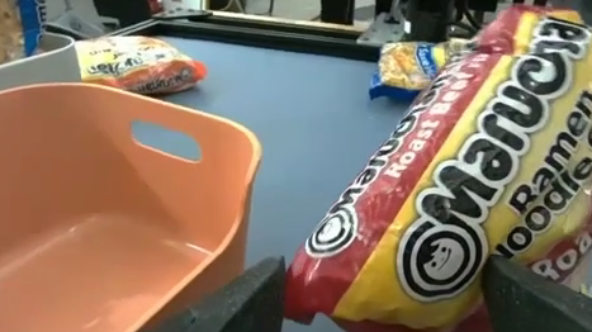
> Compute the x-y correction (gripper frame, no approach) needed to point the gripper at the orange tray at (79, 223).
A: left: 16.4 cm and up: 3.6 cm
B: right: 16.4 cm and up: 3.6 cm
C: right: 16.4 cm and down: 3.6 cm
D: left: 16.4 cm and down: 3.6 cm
D
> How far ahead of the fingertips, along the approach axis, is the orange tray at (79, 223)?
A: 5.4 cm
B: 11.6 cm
B
